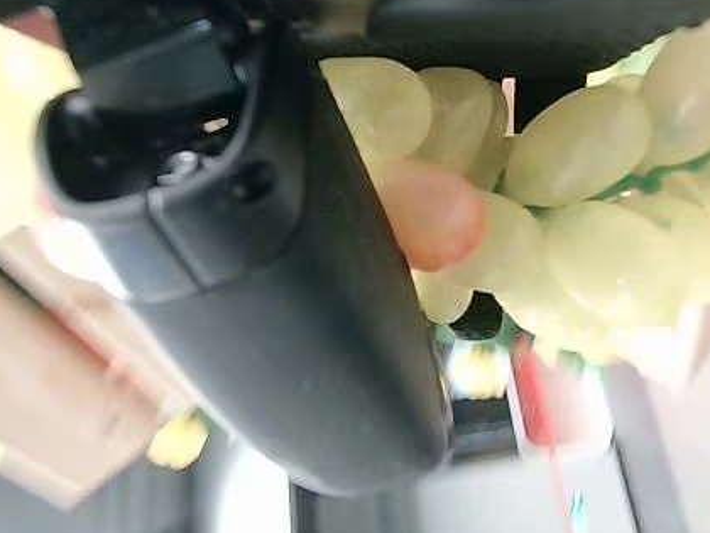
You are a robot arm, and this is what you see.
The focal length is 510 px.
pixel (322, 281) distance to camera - 6.4 cm
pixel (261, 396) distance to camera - 7.2 cm
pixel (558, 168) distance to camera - 9.9 cm
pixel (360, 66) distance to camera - 8.9 cm
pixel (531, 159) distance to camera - 10.0 cm
